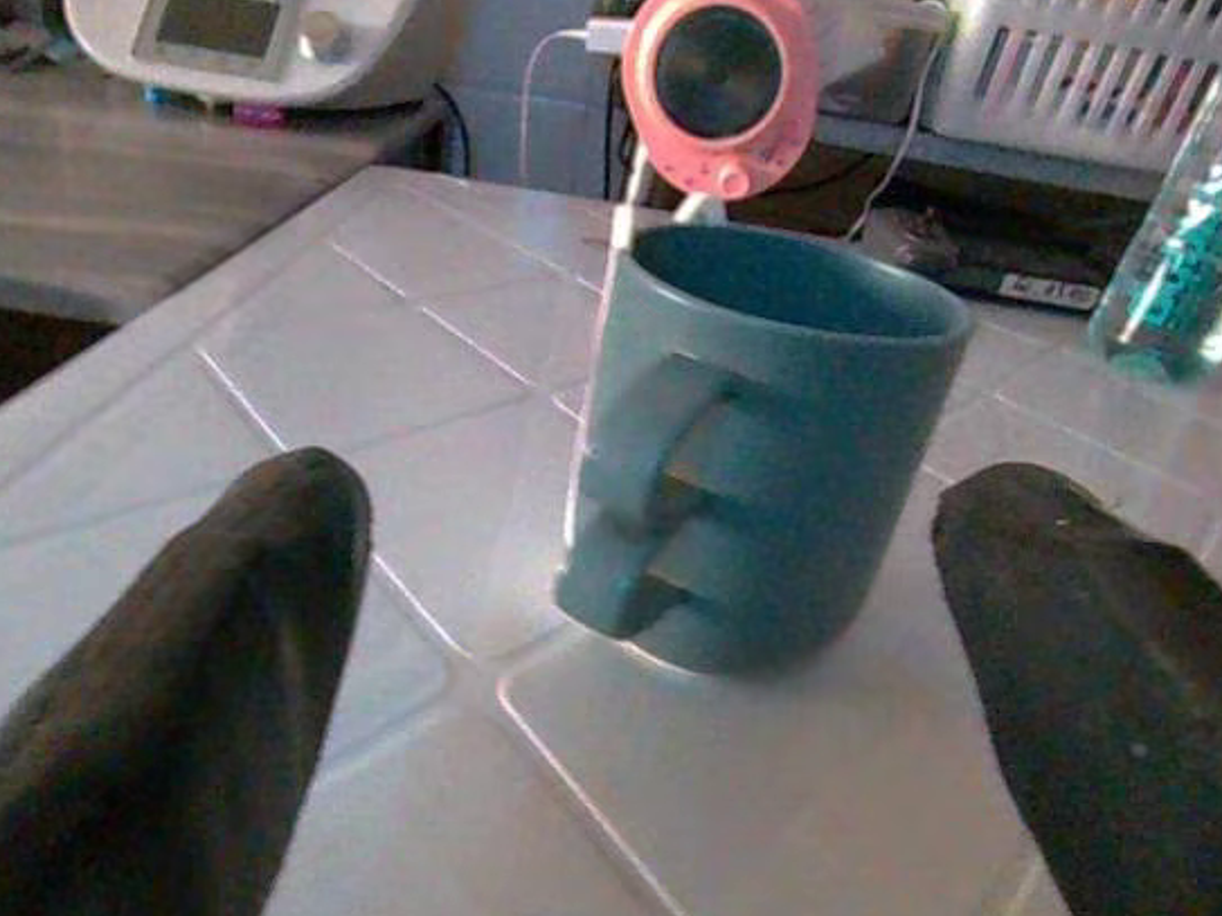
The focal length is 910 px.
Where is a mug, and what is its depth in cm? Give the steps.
Pixel: (766, 451)
Edge pixels: (589, 393), (902, 508)
Size in pixels = √((902 - 589)² + (508 - 393)²) = 333 px
Actual size ≈ 7.5 cm
Depth = focal length · actual size / size in pixels = 910 · 7.5 / 333 = 20.5 cm
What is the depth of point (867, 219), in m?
0.623
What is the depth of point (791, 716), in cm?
20.4
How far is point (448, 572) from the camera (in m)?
0.231
